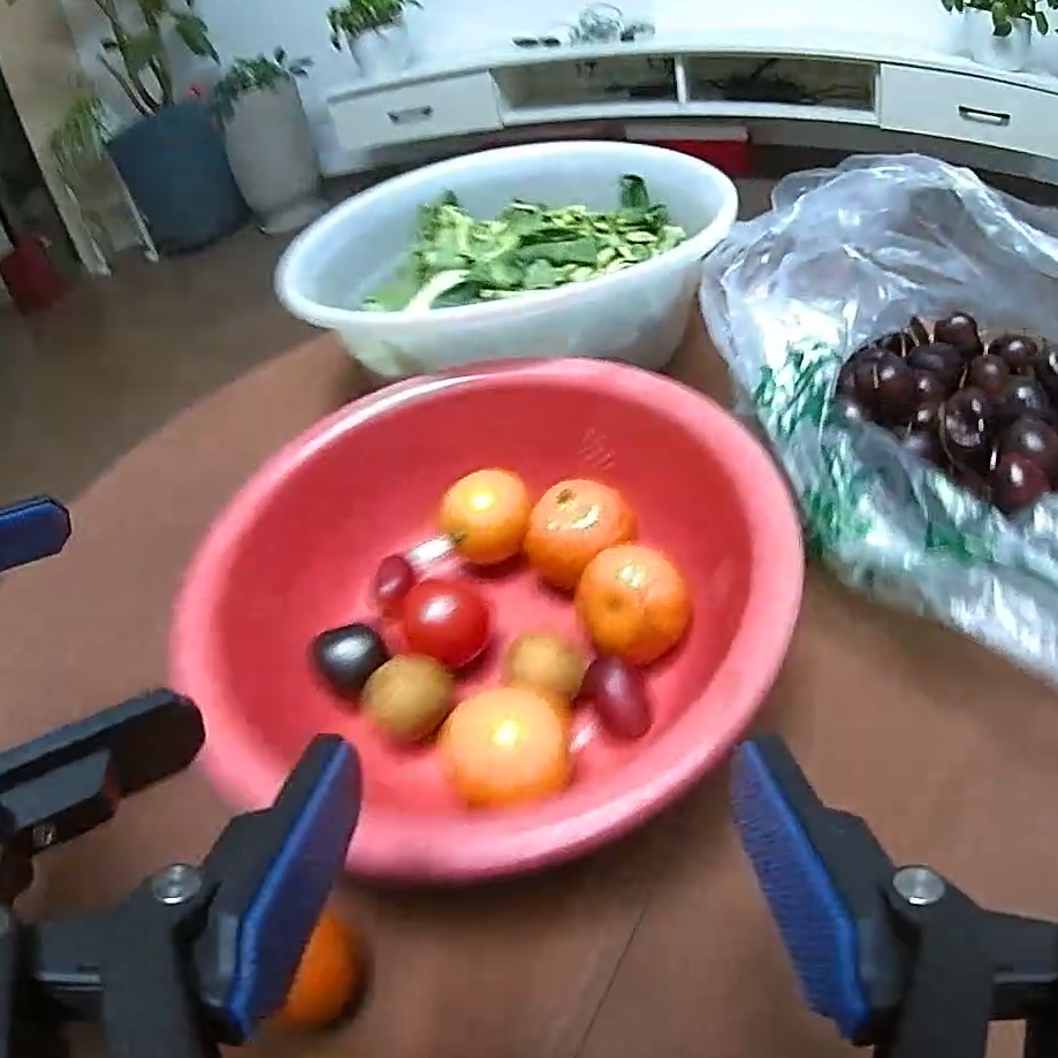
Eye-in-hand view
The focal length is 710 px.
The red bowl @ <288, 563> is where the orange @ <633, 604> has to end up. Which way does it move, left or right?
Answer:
Left
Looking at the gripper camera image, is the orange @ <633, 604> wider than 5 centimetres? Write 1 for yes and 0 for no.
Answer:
0
